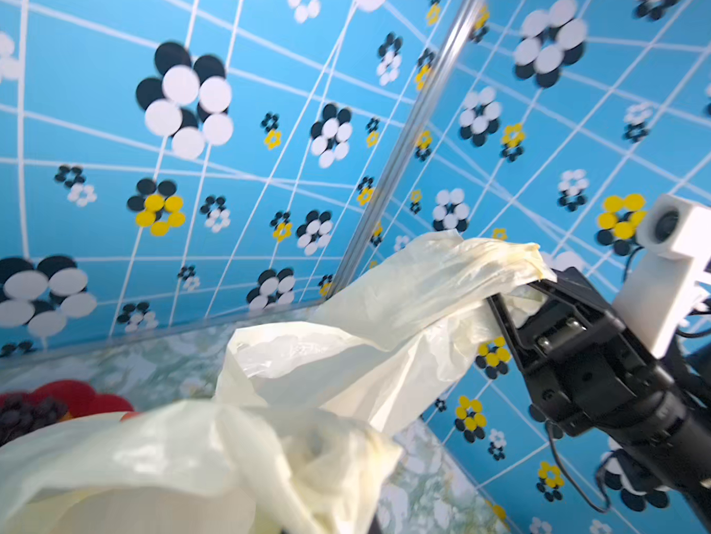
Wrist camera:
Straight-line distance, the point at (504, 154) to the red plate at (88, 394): 88.9 cm.
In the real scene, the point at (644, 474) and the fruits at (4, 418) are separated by 68.0 cm, point to point.
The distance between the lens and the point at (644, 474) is 29.7 cm.
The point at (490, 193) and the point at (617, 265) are 26.2 cm apart.
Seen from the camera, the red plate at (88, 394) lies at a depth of 54.4 cm.
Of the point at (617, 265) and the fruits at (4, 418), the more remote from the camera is the point at (617, 265).
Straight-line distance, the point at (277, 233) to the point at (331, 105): 30.3 cm.
